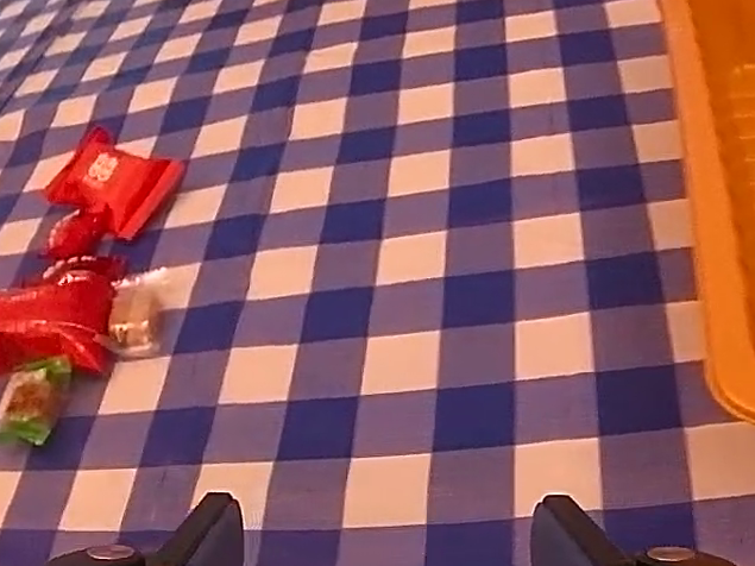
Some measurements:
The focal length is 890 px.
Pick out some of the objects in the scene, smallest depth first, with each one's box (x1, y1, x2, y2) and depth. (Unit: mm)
- red candy packet: [40, 207, 111, 263], 417 mm
- red candy packet: [44, 126, 183, 240], 428 mm

